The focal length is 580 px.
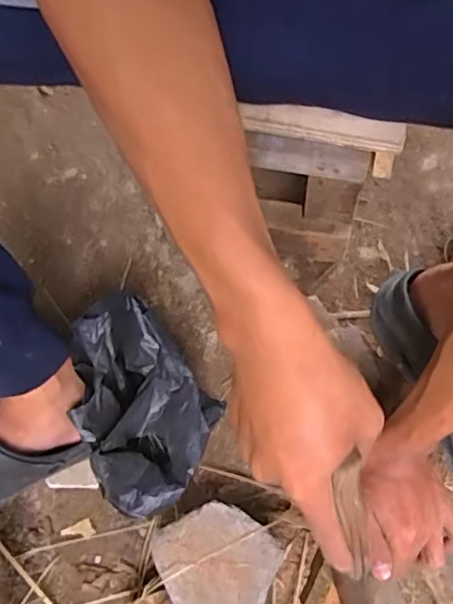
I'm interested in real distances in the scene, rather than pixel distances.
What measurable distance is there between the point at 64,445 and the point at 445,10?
492 millimetres

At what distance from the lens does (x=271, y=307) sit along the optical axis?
29.6 centimetres

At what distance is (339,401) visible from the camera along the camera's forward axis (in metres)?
0.30

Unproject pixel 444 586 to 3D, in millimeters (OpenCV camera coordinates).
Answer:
(208, 272, 503)

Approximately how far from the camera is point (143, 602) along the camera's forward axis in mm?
537

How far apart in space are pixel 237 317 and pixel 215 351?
413mm

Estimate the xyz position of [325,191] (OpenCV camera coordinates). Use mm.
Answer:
(112, -120, 662)

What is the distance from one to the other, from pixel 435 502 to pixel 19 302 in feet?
1.31

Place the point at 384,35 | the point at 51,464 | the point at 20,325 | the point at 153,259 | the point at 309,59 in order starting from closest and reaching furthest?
the point at 384,35
the point at 309,59
the point at 20,325
the point at 51,464
the point at 153,259

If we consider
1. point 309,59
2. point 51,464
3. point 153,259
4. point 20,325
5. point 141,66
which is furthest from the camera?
point 153,259

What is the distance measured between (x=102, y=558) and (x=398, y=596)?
31.3cm

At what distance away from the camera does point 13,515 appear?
65.0cm

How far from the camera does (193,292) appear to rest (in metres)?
0.75

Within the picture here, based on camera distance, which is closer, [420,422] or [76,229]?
[420,422]

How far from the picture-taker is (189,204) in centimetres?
29.4

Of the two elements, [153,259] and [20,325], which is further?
[153,259]

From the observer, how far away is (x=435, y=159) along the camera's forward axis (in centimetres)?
81.9

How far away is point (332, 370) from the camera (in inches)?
11.86

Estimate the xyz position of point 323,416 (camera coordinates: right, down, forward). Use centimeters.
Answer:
(5.2, 6.2, 30.0)

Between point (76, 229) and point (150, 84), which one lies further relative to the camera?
point (76, 229)

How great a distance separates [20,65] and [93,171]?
0.45 meters

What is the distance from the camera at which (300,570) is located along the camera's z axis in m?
0.58

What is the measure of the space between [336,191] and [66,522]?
0.47 metres
